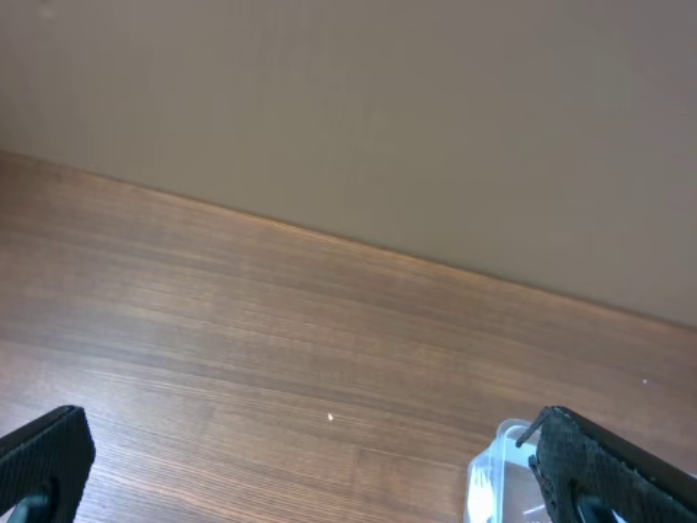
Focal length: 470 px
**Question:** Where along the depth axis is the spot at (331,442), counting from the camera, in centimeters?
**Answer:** It's about 51.0 centimeters away.

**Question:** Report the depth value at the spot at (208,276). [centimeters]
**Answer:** Roughly 60.7 centimeters from the viewpoint.

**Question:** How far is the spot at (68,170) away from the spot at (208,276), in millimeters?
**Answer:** Straight line: 290 millimeters.

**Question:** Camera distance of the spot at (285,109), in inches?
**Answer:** I'd estimate 21.1 inches.

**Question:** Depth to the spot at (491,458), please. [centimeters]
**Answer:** 51.6 centimeters from the camera.

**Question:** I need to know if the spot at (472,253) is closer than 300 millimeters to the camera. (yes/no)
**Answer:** No

